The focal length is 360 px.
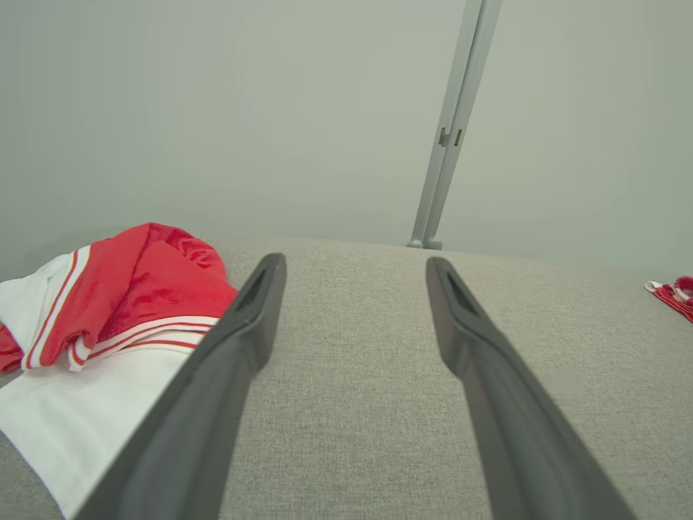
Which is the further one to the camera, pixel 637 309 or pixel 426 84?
pixel 426 84

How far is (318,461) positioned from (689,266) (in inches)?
49.06

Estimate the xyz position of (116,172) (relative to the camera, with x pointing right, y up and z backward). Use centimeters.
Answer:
(-43.4, 16.4, -64.8)

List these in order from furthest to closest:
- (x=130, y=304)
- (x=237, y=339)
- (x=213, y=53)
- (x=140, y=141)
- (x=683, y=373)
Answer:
(x=140, y=141), (x=213, y=53), (x=683, y=373), (x=130, y=304), (x=237, y=339)

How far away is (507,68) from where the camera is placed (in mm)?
663

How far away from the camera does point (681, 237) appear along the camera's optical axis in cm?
91.9

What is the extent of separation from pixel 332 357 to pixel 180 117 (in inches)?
21.85

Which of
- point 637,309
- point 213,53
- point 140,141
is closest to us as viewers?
point 637,309

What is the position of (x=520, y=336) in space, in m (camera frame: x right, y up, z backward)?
(0.165, -0.073, -0.336)

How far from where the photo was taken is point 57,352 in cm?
21.8

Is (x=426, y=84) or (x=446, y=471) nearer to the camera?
(x=446, y=471)

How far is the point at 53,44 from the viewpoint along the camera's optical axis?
21.07 inches

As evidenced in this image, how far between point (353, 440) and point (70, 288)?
24.1 cm

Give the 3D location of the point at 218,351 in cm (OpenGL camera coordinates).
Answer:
(-2.5, -1.8, -7.0)

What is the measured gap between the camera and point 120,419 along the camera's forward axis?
209mm

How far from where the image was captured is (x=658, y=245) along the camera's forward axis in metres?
0.924

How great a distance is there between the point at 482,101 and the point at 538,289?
0.439 metres

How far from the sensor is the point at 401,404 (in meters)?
0.254

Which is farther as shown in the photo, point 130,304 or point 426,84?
point 426,84

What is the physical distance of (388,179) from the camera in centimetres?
73.0

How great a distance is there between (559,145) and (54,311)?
0.885 m

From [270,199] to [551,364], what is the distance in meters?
0.569

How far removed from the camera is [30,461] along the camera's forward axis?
18.7 cm
